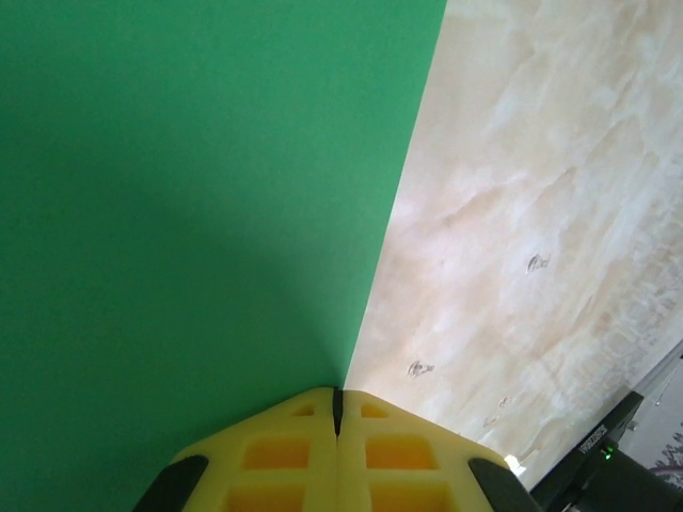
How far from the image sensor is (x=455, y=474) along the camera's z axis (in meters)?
0.060

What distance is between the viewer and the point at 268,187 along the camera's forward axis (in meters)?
0.063

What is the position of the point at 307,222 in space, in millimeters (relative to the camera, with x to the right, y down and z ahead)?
(-4, -6, 70)

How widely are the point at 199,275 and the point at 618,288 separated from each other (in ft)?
0.713

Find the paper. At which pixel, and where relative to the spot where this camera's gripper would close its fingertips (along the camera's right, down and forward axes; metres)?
[192, 192], offset (-0.020, -0.043, -0.037)

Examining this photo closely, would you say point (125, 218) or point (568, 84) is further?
point (568, 84)

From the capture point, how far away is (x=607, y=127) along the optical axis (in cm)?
12.2

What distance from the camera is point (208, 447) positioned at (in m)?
0.067

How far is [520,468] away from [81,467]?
10.06 inches

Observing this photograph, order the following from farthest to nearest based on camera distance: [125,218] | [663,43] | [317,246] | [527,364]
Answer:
[527,364], [663,43], [317,246], [125,218]

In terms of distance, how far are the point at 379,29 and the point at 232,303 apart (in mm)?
48

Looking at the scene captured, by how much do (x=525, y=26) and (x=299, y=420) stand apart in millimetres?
87

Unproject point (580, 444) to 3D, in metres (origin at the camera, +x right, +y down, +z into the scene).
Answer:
(0.202, 0.152, 0.342)

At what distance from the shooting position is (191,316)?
0.213 ft

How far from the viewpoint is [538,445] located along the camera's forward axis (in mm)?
250

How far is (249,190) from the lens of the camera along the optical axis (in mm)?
62

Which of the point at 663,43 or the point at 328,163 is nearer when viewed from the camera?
the point at 328,163

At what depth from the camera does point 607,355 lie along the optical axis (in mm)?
260
